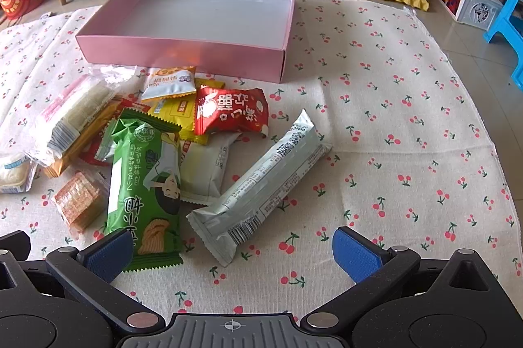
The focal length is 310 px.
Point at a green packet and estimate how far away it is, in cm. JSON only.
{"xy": [144, 189], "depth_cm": 19.5}
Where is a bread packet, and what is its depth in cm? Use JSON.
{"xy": [231, 220], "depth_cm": 21.3}
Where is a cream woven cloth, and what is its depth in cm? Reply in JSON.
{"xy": [411, 172], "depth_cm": 25.2}
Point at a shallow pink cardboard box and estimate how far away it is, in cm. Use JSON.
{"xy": [224, 22], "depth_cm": 38.8}
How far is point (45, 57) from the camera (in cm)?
37.6
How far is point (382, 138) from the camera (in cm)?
27.4
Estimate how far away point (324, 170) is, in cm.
25.9
